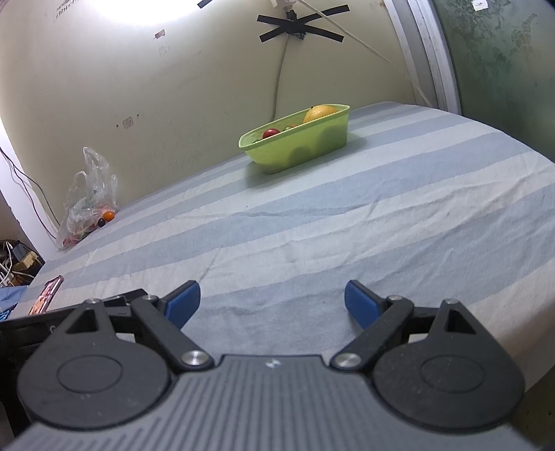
How much farther into the scene does the spot at pixel [146, 190] lie than the spot at pixel [308, 39]? Round it.
0.22 meters.

Estimate the camera's range to the spot at pixel [147, 32]. Round it.
0.48 meters.

Tell me how far into the scene the spot at pixel [117, 28] sits, measured from the camera. Round it.
0.46 meters.

How far into the scene is the spot at pixel [404, 20], counting from the camera? Round it.
0.42 meters.

